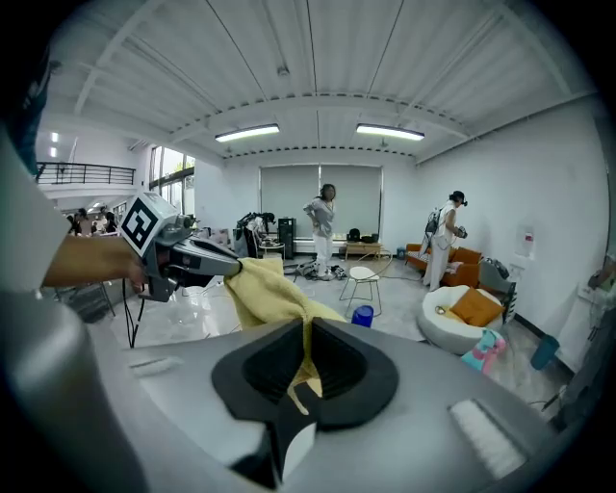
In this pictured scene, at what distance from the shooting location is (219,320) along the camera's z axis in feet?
4.924

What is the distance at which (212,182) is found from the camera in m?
4.161

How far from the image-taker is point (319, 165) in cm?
390.4

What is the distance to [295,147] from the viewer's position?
354.3cm

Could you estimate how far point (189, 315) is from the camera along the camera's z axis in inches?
58.35

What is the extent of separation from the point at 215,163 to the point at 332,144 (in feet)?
11.152

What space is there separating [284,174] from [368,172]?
247.1 centimetres

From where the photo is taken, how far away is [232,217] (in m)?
4.372

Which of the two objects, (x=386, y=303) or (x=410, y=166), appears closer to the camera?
(x=386, y=303)

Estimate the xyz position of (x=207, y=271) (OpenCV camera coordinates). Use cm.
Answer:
(-14.4, 3.6, 18.8)

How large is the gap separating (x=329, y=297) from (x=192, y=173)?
6422 mm

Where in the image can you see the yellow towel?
[270, 294]

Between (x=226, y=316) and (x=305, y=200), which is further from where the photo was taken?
(x=305, y=200)

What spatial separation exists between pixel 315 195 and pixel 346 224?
4.157 feet

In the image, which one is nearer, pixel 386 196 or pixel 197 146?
pixel 197 146

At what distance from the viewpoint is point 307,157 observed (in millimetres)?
3771

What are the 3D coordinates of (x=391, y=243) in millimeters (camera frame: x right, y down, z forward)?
(2557, -104, 4023)

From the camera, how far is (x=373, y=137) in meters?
2.714
